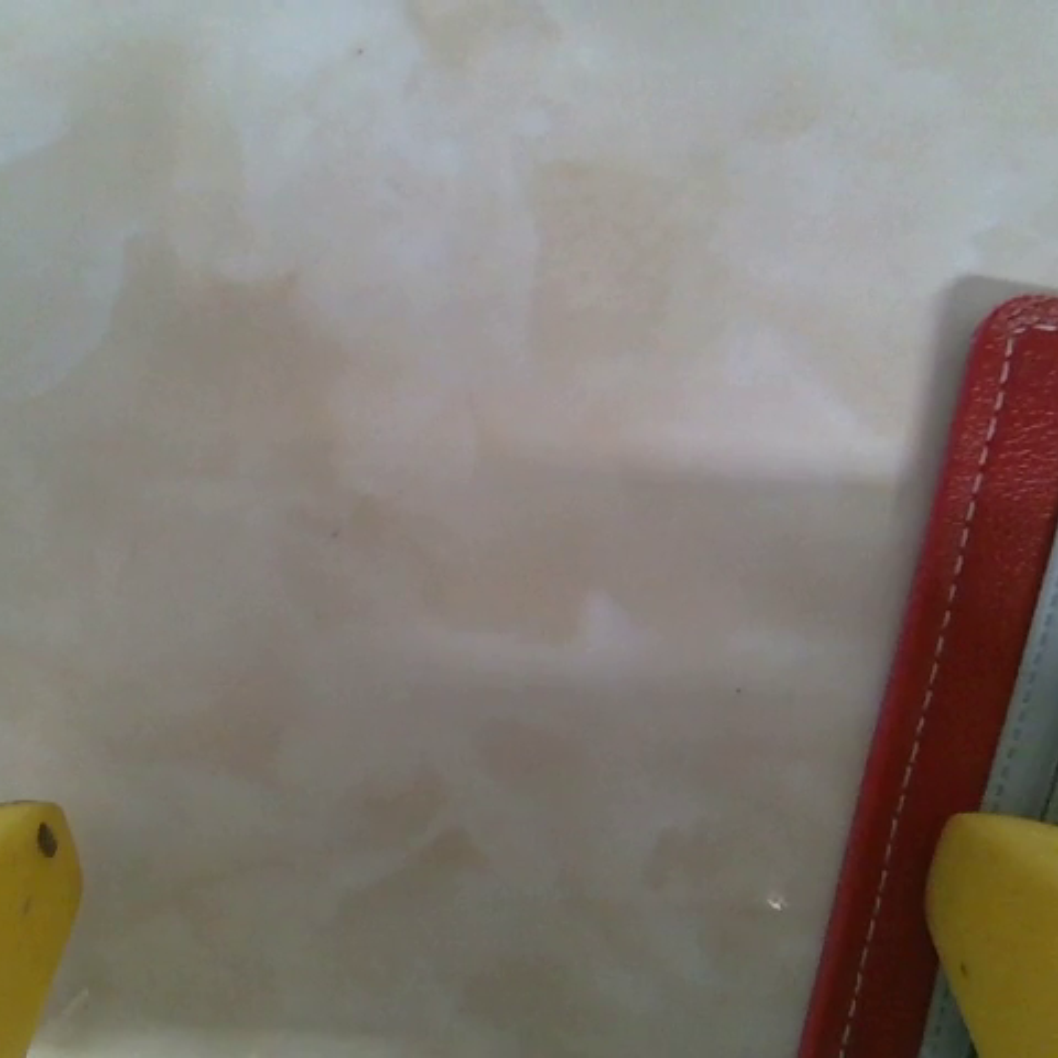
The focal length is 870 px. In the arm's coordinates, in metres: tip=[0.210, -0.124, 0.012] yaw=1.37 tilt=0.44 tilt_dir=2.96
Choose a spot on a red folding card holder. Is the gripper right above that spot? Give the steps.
Red folding card holder: pixel (1043, 351)
Where the gripper would land: (504, 835)
Error right in the picture ~ 0.057 m
Error up in the picture ~ 0.055 m
Picture right, in the arm's axes = (cos(yaw), sin(yaw)) = (cos(1.37), sin(1.37)) = (0.199, 0.980)
Picture up, in the arm's axes = (-sin(yaw), cos(yaw)) = (-0.980, 0.199)
Move = error right * picture right + error up * picture up = 0.057 * (0.199, 0.980) + 0.055 * (-0.980, 0.199) = (-0.043, 0.067) m
Target = tip + move = (0.210, -0.124) + (-0.043, 0.067) = (0.167, -0.057) m
Length of the move = sqrt((-0.043)**2 + 0.067**2) = 0.080 m
Lined up (within 0.02 m)? 0.080 >= 0.02, so no
